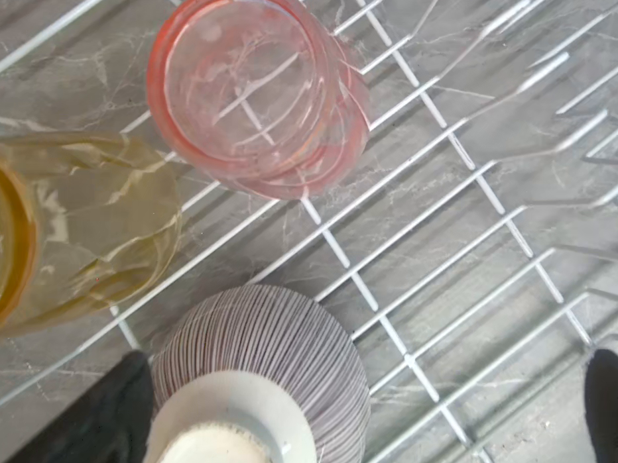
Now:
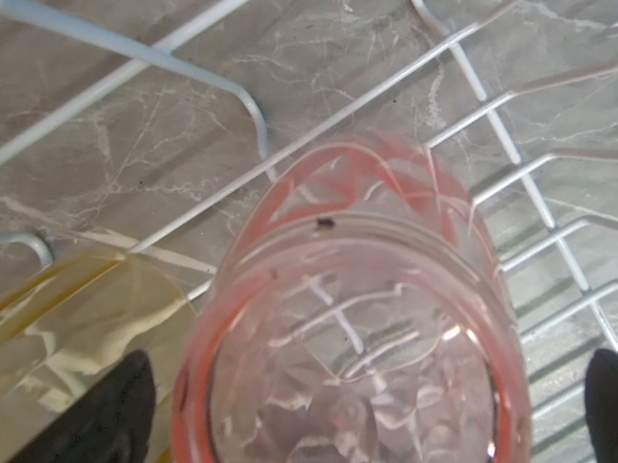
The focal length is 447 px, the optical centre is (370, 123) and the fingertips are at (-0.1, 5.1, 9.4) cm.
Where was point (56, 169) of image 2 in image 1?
[66, 96]
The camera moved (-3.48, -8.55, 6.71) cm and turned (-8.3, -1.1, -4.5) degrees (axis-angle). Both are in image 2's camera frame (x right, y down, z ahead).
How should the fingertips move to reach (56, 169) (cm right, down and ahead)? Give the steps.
Match in image 1: (66, 96)
Lens distortion: small
With the camera's turn undone = (66, 96) rotated by (8.3, 1.1, 4.5) degrees = (77, 7)
Parallax in y = 7 - 169 = -162 px
Pixels from centre = 7 - 123 = -116 px
Depth = (focal length * move down - pixels from centre * move ahead) / parallax = (447 * (-8.55) - (-116) * 6.71) / (-162) = (-3821.85 - (-778.36)) / (-162) = -3043.49 / (-162) = 18.8 cm
Right of the camera = (x - centre x) * depth / focal length = (56 - 370) * 18.8 / 447 = -13.2 cm
Down from the camera = (y - centre y) * depth / focal length = (169 - 123) * 18.8 / 447 = 1.9 cm
Offset = (right, down, depth) - fingertips = (-13.2, 1.9, 18.8) - (-0.1, 5.1, 9.4) = (-13.1, -3.2, 9.4) cm
Is that point where the fingertips would close? no
